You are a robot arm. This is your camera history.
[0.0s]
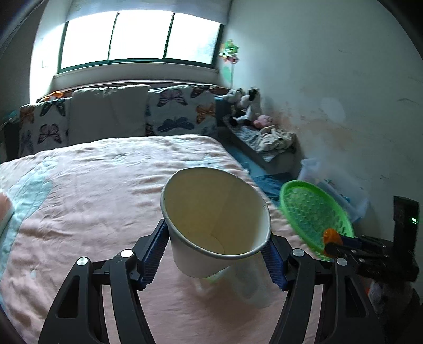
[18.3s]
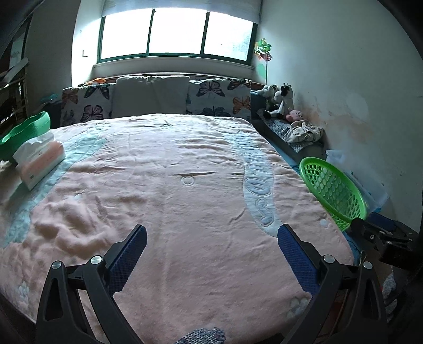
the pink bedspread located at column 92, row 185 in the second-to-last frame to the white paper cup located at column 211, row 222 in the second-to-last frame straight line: 29.7cm.
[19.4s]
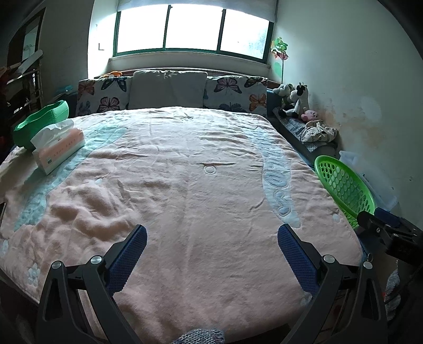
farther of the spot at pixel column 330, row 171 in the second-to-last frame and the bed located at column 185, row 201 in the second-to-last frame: The spot at pixel column 330, row 171 in the second-to-last frame.
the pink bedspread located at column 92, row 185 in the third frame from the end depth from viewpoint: 28.7cm.
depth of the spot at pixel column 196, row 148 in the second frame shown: 41.0cm.
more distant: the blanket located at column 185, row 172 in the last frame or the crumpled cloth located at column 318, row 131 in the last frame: The crumpled cloth.
